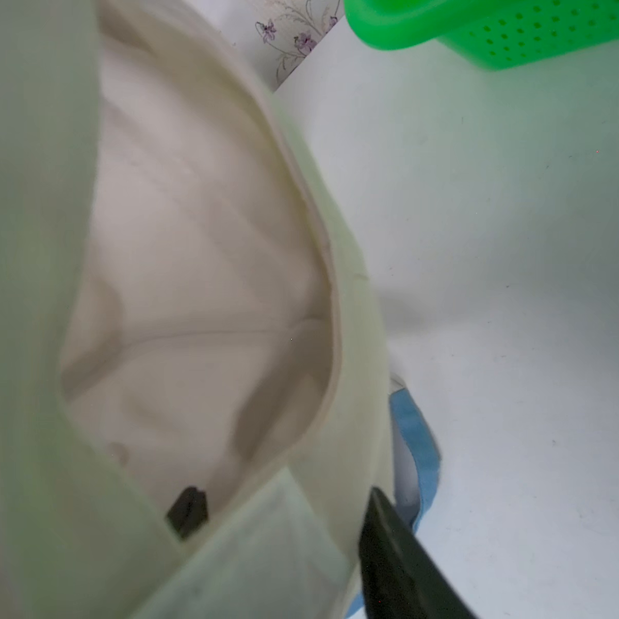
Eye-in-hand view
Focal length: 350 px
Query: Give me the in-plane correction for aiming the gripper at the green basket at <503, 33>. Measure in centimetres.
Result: 11.5 centimeters to the right, 12.6 centimeters up
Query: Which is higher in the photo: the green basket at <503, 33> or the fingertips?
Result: the green basket at <503, 33>
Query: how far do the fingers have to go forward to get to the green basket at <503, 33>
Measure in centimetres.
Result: 15.6 centimeters
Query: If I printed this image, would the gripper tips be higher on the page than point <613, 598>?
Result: yes
